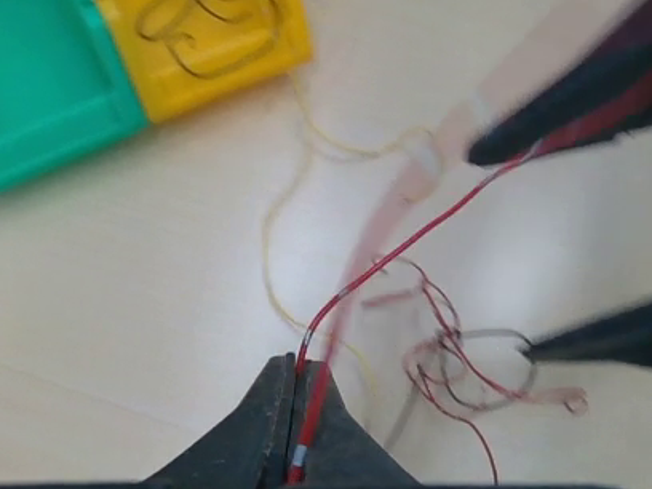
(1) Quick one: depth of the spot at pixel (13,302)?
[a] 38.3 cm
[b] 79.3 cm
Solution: a
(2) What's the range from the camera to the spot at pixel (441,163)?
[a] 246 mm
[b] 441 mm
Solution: b
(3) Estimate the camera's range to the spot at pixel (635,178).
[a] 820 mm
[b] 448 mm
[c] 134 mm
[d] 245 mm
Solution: b
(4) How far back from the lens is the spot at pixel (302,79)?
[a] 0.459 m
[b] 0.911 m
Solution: a
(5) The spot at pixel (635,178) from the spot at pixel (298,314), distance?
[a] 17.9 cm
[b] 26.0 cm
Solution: b
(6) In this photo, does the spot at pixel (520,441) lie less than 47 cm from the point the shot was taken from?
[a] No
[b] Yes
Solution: b
